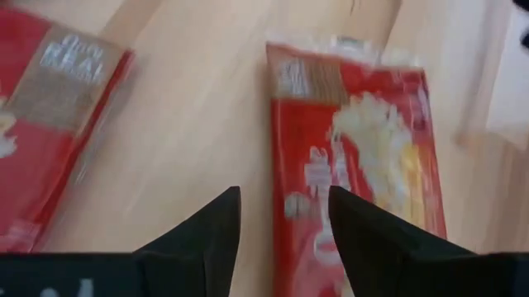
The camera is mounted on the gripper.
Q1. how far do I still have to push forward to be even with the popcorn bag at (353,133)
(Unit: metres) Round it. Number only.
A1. 0.03

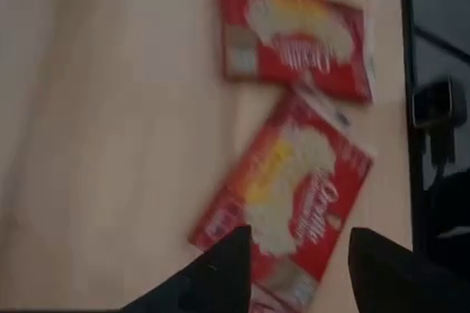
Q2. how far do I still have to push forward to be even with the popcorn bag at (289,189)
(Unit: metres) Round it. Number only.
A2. 0.17

